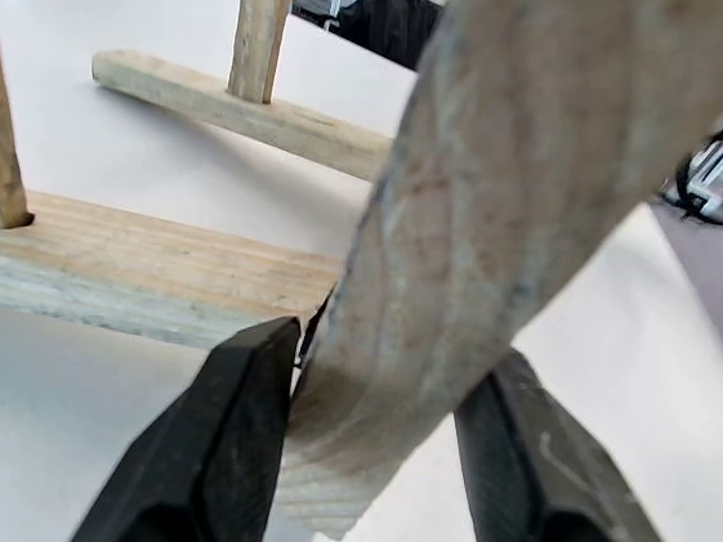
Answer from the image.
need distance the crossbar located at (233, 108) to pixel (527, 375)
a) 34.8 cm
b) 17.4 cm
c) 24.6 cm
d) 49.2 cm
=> c
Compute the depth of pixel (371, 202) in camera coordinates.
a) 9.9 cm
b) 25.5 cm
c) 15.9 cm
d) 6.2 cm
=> d
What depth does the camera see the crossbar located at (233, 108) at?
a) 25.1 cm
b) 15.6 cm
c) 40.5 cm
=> a
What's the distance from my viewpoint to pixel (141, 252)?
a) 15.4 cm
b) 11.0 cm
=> b
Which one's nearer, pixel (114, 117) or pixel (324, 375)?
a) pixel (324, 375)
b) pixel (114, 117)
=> a
